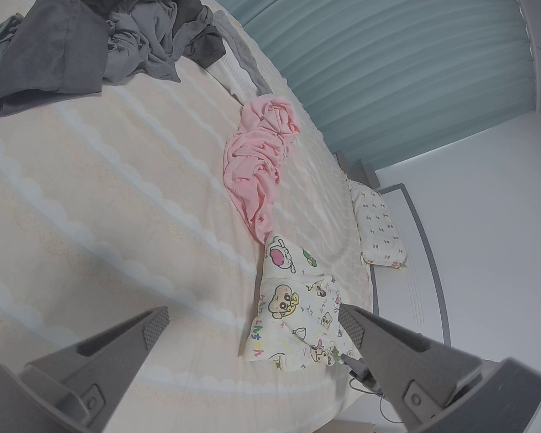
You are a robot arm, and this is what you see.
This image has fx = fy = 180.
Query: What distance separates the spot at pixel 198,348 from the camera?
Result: About 0.153 m from the camera.
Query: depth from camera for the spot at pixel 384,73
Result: 1.008 m.
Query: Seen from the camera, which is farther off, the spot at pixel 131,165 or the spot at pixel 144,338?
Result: The farther one is the spot at pixel 131,165.
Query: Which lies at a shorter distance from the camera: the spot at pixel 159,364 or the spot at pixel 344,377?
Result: Should be the spot at pixel 159,364.
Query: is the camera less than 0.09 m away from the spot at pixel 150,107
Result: No.
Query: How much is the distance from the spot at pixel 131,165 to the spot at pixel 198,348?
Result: 0.200 m
